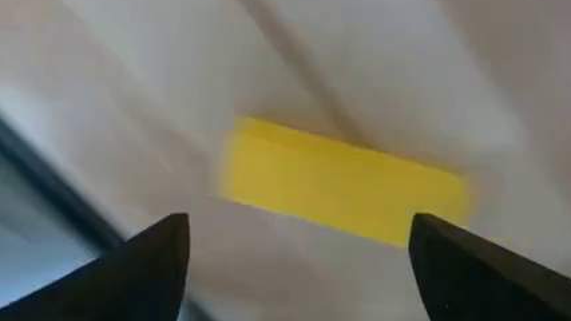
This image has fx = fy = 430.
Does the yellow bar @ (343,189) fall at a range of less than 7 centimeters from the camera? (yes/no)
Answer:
no
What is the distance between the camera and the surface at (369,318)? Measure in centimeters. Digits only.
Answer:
18.8
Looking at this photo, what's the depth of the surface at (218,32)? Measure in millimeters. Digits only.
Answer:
130
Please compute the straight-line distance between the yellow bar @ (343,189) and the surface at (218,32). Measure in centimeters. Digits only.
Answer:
6.4
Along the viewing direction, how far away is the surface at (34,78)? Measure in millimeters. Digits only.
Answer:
144
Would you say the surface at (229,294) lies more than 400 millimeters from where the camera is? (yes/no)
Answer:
no
